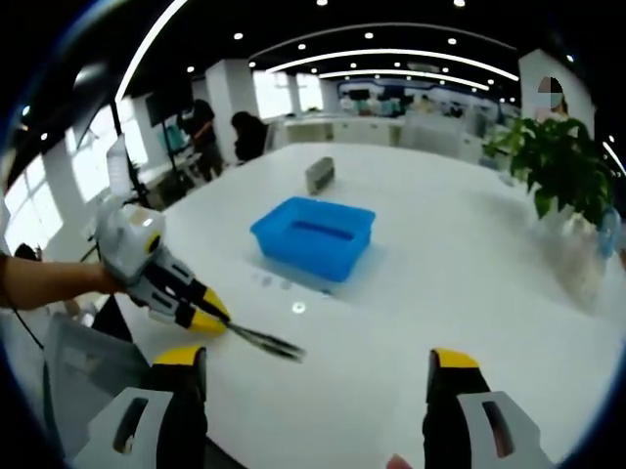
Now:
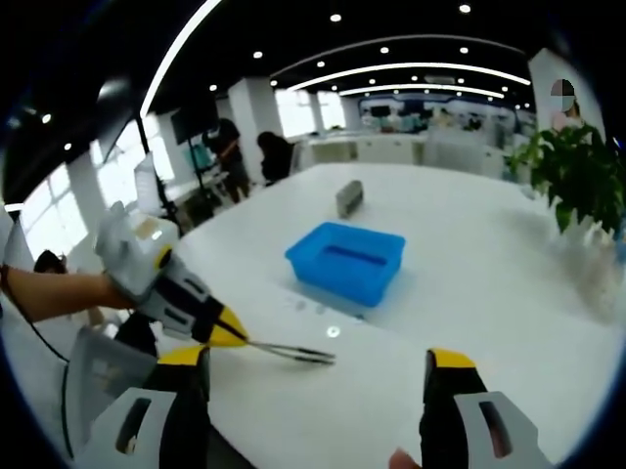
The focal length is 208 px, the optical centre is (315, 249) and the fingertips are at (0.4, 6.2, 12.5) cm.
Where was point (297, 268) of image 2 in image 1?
[263, 242]
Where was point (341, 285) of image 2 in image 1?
[307, 260]
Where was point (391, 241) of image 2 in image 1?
[360, 216]
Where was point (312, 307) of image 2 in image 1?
[278, 282]
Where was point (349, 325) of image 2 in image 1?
[316, 301]
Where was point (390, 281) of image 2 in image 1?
[359, 257]
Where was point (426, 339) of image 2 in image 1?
[400, 318]
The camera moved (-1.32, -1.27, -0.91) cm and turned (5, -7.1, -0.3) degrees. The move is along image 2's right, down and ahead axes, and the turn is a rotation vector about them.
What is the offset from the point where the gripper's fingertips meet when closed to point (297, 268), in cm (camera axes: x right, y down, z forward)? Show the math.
In image 1: (263, 242)
Lens distortion: small
With the camera's turn undone = (263, 242) rotated by (-5, 7.1, 0.3) degrees = (290, 260)
Shift in y = 260 − 268 = -8 px, too small to triangulate
Estimated depth ≈ 34.8 cm
Right of the camera = (x − centre x) × depth / focal length = (297 − 315) × 34.8 / 208 = -3.0 cm
Down from the camera = (y − centre y) × depth / focal length = (268 − 249) × 34.8 / 208 = 3.2 cm
From the fingertips = (right, down, depth) − fingertips = (-3.0, 3.2, 34.8) − (0.4, 6.2, 12.5) = (-3.4, -3.0, 22.3) cm
Between the fingers? no
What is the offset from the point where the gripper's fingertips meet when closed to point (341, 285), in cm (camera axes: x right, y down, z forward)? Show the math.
In image 1: (307, 260)
Lens distortion: small
With the camera's turn undone = (307, 260) rotated by (-5, 7.1, 0.3) degrees = (333, 278)
Shift in x = 333 − 341 = -8 px, too small to triangulate
Estimated depth ≈ 30.1 cm
Right of the camera ≈ 3.9 cm
Down from the camera ≈ 5.3 cm
From the fingertips = (right, down, depth) − fingertips = (3.9, 5.3, 30.1) − (0.4, 6.2, 12.5) = (3.5, -0.9, 17.6) cm
Between the fingers? no
